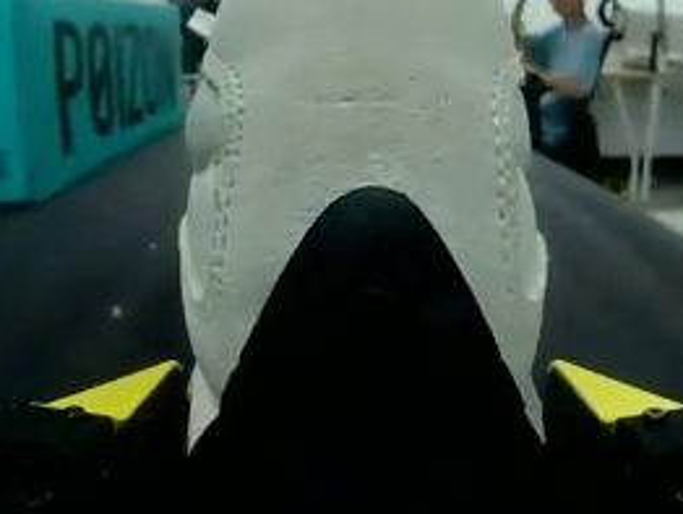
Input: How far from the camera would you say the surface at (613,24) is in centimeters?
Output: 199.4 centimetres from the camera.
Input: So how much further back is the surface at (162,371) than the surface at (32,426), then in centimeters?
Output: By about 3.2 centimetres.
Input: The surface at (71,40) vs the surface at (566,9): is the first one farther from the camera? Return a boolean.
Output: false
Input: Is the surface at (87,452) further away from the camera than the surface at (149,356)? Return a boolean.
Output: false
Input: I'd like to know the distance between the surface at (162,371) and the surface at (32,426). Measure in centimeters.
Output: About 3.4 centimetres apart.
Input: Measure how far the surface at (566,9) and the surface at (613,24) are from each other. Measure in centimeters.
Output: Around 26.6 centimetres, point to point.
